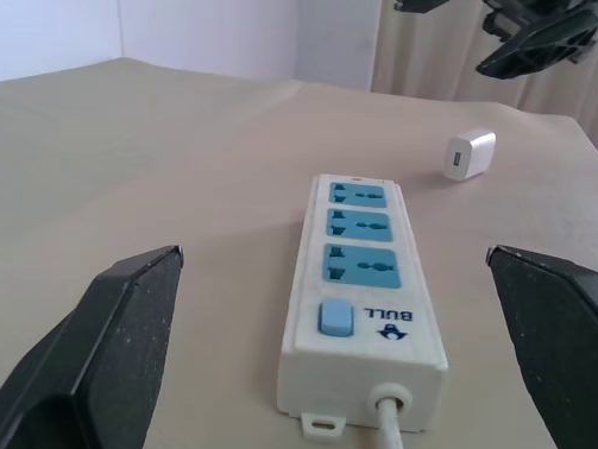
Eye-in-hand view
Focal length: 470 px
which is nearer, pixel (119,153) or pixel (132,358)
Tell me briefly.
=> Closer: pixel (132,358)
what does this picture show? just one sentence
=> a white power strip with blue sockets and a small white charger sit on a beige surface, with dark gripper fingers at the left and right edges and part of another dark device at the top right.
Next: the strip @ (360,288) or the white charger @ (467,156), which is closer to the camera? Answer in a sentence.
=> The nearer one is the strip.
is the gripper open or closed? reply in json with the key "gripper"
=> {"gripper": "open"}
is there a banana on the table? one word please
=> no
